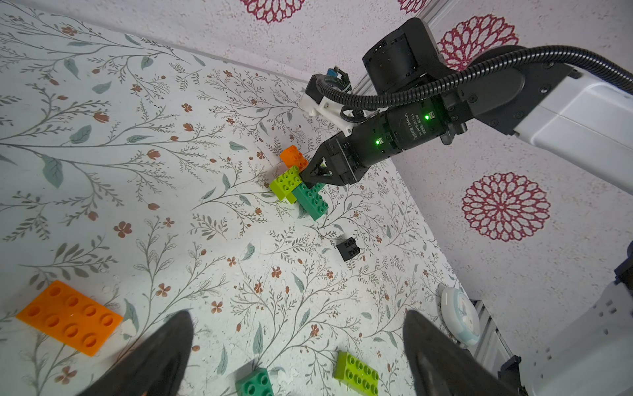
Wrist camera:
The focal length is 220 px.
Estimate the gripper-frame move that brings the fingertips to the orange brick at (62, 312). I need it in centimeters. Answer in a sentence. In the gripper frame, the offset from the fingertips to the orange brick at (62, 312) is 20.6 cm left, 8.3 cm down and 6.5 cm forward.
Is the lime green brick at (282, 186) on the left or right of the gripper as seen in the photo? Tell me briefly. Should be left.
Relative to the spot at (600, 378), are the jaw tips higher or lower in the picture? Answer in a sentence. In the picture, the jaw tips appear higher than the spot at (600, 378).
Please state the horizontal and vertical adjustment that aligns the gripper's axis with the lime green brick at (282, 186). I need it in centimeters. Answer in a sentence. Move the gripper 3.2 cm left and 6.6 cm down.
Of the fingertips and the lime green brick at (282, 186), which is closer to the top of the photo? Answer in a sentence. The lime green brick at (282, 186) is closer to the top edge than the fingertips.
